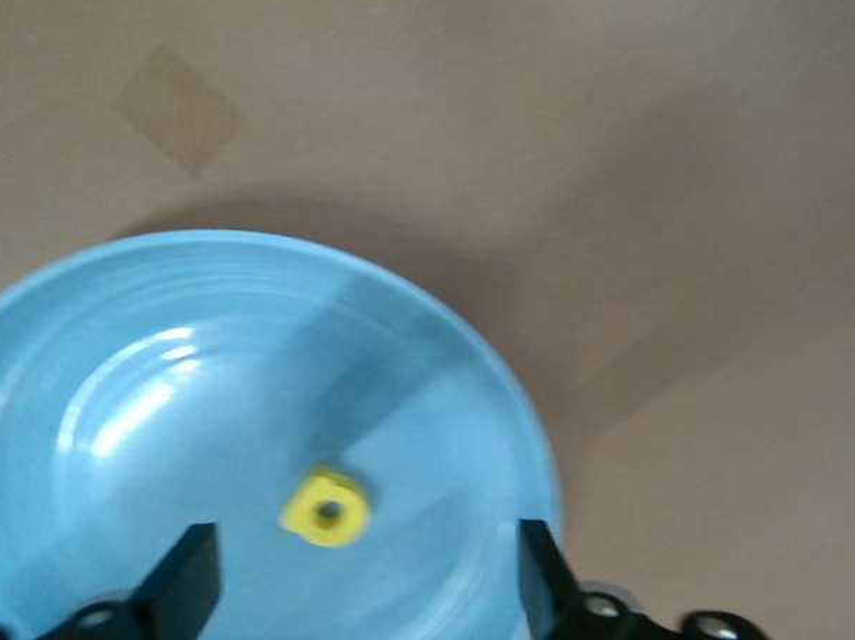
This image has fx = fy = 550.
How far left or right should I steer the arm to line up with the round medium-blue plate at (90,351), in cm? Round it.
9 centimeters left or so.
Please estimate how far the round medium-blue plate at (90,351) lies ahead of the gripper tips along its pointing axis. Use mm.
7 millimeters along the approach axis.
